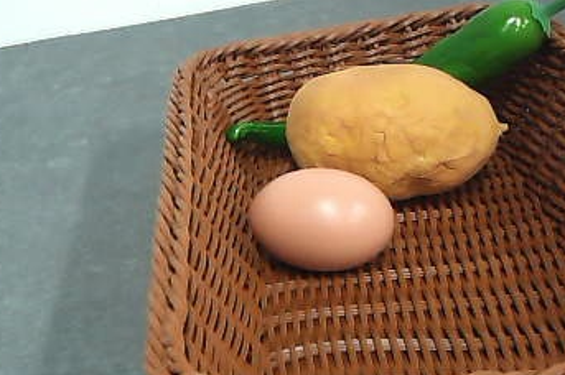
[INFO] width across the egg: 0.06 m.
[INFO] far object the green pepper at pixel 509,30 vs the wicker basket: The green pepper.
[INFO] range to the egg: 0.30 m.
